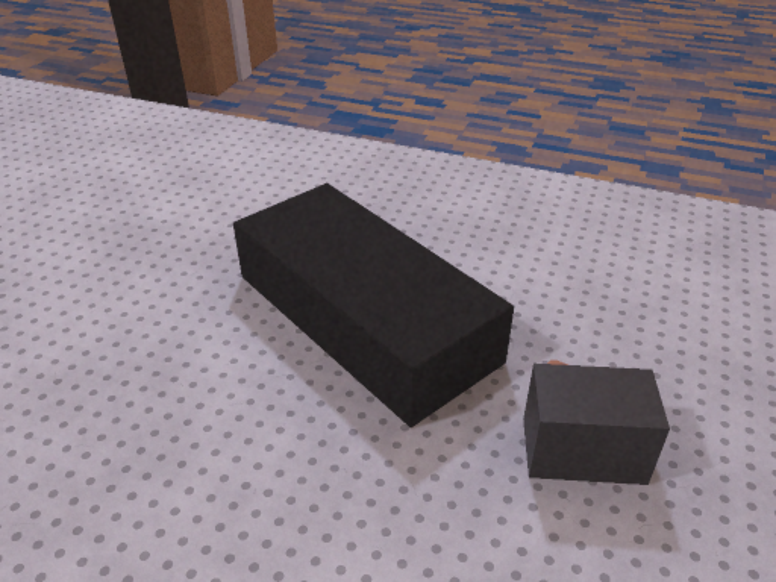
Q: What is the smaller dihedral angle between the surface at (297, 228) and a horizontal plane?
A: 0°
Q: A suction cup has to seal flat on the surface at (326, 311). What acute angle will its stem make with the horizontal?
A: 1°
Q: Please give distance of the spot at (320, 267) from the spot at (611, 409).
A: 196 millimeters
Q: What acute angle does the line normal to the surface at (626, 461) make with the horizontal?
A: 0°
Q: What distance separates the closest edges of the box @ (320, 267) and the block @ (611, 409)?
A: 38 millimeters
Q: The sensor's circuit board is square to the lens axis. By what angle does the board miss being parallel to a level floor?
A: 50°
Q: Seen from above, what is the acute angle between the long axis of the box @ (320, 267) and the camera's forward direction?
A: 40°
